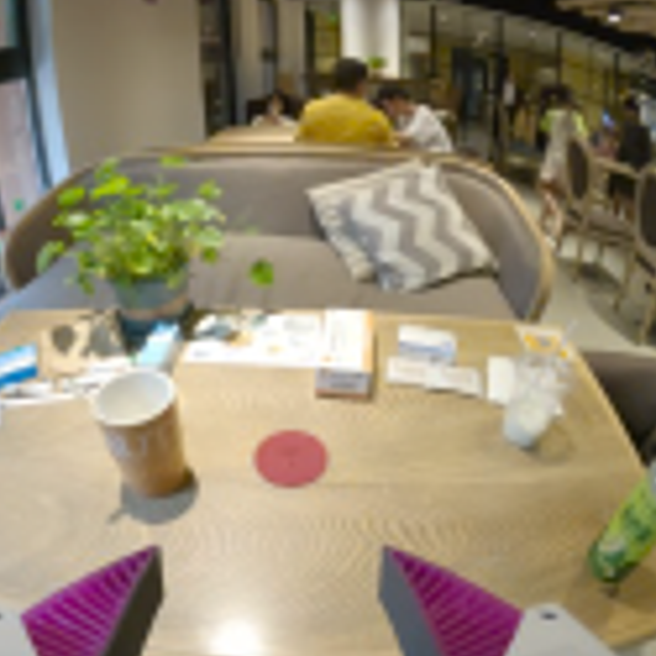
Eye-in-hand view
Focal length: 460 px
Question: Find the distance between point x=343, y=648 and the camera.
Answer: Close to 34.4 centimeters.

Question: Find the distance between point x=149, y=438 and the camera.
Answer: Close to 42.1 centimeters.

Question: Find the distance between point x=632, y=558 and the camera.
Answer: Close to 35.0 centimeters.

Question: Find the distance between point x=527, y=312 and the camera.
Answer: Close to 127.7 centimeters.

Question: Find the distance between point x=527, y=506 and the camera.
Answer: Close to 48.9 centimeters.

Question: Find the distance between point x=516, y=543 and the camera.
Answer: Close to 44.5 centimeters.

